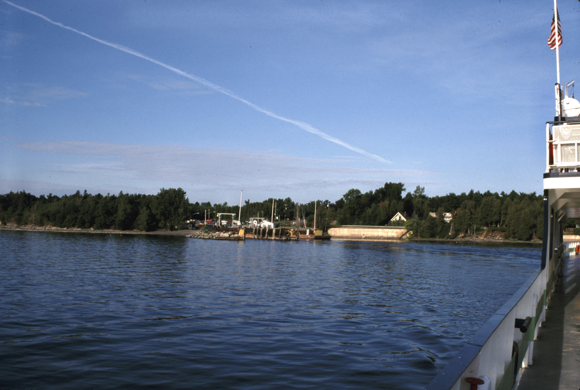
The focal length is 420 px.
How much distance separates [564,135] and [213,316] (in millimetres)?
11668

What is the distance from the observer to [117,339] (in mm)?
11086

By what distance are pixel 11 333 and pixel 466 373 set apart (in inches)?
489

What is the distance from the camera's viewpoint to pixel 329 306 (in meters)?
16.6

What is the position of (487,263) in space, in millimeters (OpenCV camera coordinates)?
(19619, 6832, 41844)

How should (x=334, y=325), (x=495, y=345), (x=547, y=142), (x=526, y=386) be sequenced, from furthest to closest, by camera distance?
(x=334, y=325) → (x=547, y=142) → (x=526, y=386) → (x=495, y=345)

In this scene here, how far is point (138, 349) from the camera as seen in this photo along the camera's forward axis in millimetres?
10344

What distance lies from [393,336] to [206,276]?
16258mm

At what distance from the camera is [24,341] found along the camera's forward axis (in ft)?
35.5

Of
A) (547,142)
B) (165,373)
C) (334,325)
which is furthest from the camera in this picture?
(334,325)

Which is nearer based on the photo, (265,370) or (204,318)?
(265,370)

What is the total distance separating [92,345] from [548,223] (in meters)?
12.4

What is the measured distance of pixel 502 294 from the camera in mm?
21766

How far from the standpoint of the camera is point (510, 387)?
489 centimetres

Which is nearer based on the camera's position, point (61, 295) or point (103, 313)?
point (103, 313)

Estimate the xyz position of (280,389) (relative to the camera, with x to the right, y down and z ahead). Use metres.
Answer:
(-0.18, 3.73, 8.09)

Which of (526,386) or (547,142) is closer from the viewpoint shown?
(526,386)

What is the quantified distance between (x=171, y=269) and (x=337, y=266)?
13979 millimetres

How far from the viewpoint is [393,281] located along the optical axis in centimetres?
2661

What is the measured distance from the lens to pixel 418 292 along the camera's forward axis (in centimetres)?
2186

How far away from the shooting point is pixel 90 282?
2172cm

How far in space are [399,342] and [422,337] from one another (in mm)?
991

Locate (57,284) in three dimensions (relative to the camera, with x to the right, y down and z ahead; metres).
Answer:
(-11.53, 4.43, 20.94)
